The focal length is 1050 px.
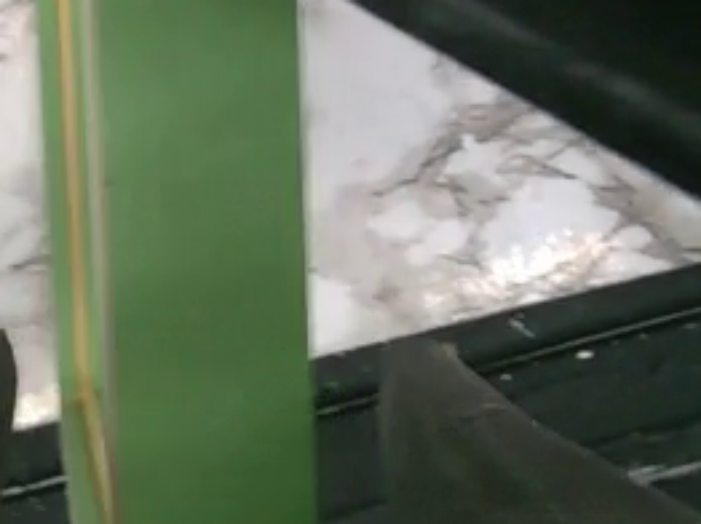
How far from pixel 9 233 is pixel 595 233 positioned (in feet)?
0.80

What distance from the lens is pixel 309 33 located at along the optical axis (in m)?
0.42

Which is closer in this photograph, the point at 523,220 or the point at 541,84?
the point at 541,84

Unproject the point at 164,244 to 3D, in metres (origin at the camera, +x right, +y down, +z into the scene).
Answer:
(-0.018, -0.002, 0.099)

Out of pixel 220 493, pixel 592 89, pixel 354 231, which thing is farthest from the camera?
pixel 354 231

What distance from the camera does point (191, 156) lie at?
0.10m

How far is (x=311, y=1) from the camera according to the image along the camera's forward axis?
0.42m

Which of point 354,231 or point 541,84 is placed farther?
point 354,231

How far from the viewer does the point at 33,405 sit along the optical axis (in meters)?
0.43

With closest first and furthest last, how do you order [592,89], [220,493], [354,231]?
[592,89] < [220,493] < [354,231]

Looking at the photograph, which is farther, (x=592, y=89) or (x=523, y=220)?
(x=523, y=220)

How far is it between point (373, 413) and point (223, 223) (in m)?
0.36

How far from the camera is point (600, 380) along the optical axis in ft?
1.52

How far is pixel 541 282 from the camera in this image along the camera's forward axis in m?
0.45

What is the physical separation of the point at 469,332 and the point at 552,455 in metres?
0.35

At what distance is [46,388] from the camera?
1.407 ft

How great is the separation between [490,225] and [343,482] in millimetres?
126

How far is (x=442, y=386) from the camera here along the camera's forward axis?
0.404 ft

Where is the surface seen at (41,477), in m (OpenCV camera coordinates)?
(-0.131, 0.091, 0.435)

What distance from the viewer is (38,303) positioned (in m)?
0.42

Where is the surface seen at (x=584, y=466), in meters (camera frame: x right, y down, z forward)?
(0.021, 0.019, 0.099)
